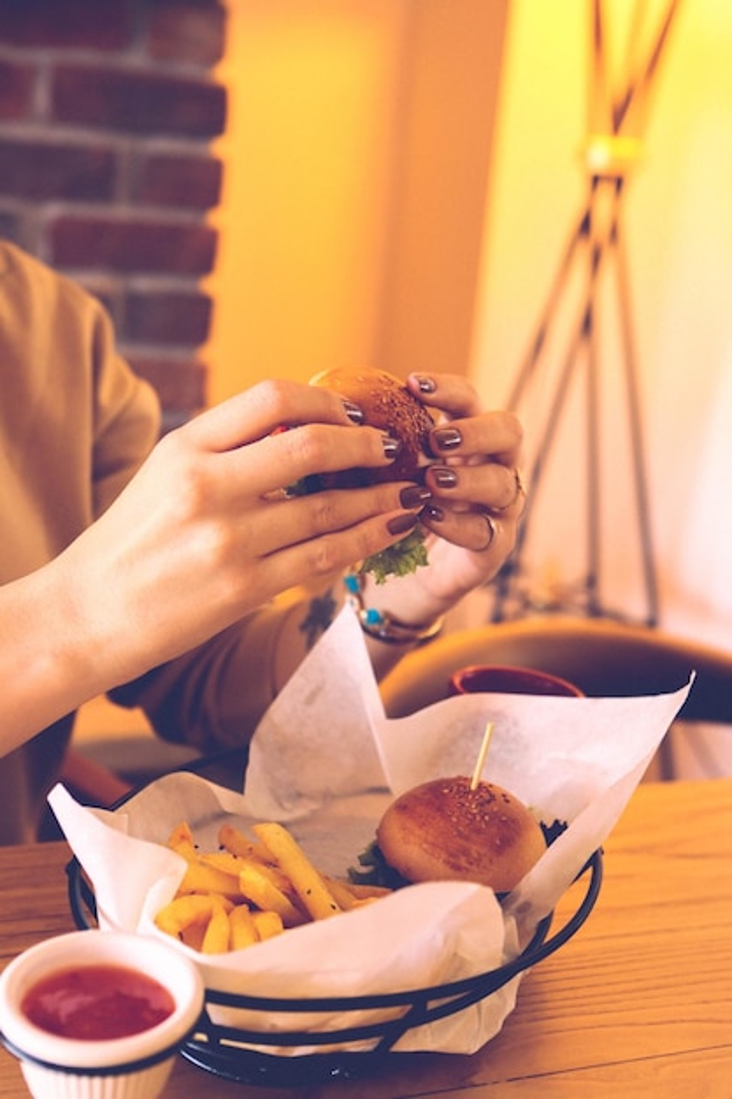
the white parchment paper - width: 278 mm
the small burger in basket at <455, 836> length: 80 mm
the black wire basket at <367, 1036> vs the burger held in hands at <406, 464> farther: The burger held in hands
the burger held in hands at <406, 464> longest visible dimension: 107 mm
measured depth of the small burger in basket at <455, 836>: 854 mm
